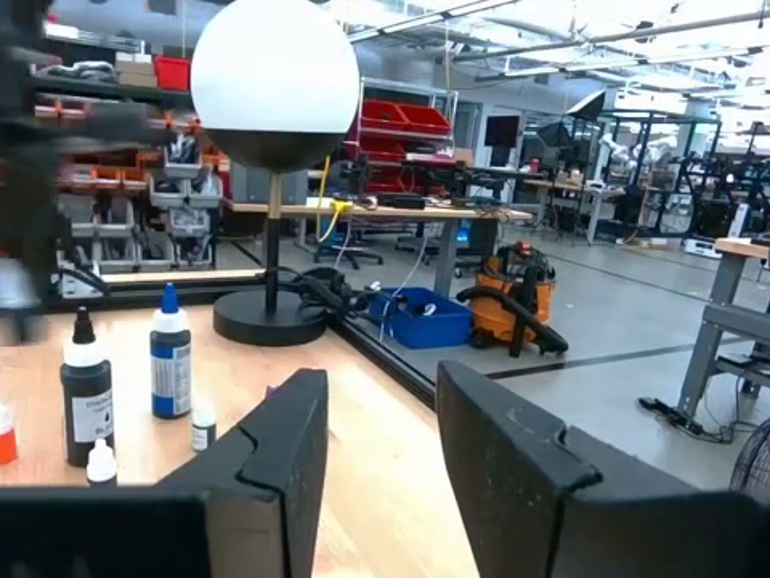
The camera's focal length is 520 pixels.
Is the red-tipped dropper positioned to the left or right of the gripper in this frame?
left
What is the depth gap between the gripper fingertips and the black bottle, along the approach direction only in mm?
230
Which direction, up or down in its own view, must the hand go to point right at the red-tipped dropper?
down
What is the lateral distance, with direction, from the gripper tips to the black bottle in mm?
left 192
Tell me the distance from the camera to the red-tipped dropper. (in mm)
381
